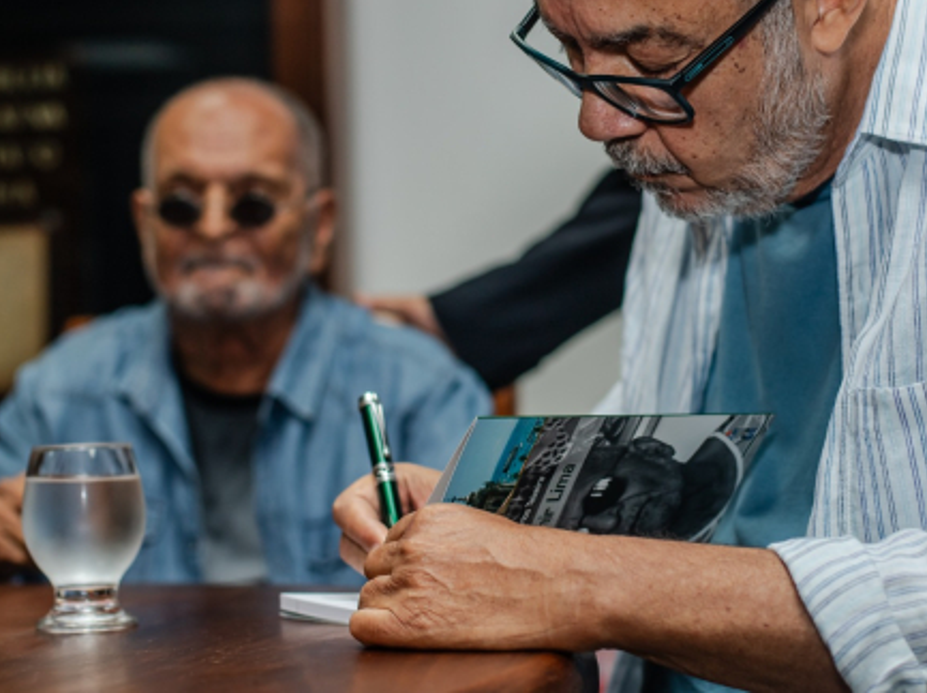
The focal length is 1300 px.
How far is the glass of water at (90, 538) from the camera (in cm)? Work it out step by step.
Edge pixels: (83, 443), (83, 632)
Actual size ≈ 16.6 cm
Apparent size = 632 - 443 = 189 px
Distance = focal length · actual size / apparent size = 1300 · 16.6 / 189 = 114.2 cm
